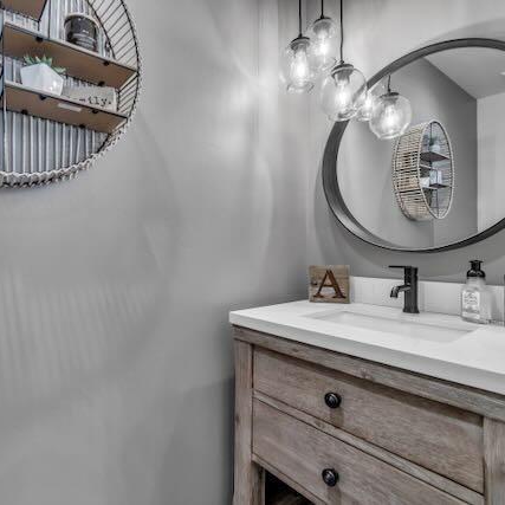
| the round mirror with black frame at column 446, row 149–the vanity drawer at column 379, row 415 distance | 30 in |
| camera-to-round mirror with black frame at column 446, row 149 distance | 44 in |
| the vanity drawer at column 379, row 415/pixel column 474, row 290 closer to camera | the vanity drawer at column 379, row 415 |
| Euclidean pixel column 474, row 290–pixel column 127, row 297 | 34 in |
